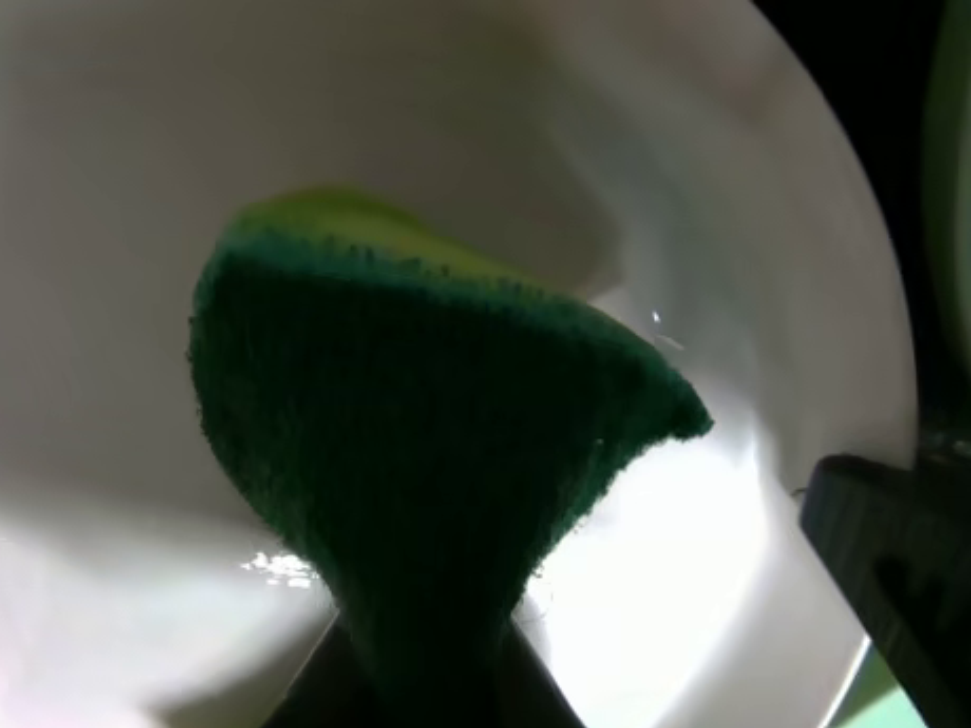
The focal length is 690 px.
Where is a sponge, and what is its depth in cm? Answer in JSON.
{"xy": [433, 401], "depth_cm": 6.5}
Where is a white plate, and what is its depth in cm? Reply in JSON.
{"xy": [7, 148], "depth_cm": 8.1}
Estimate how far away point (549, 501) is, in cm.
6.8
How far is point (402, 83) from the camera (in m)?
0.087
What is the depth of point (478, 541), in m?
0.067
